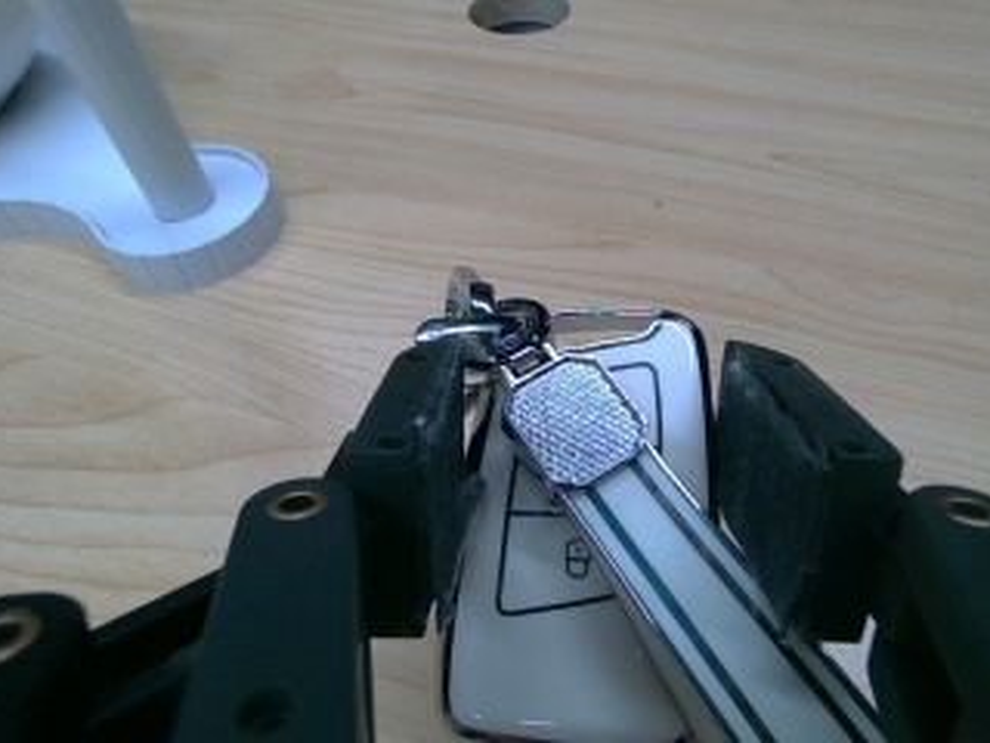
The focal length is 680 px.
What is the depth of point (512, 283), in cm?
21.6
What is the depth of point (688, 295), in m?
0.210
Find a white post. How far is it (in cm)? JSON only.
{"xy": [134, 109], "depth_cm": 19.2}
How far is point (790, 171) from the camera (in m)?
0.246
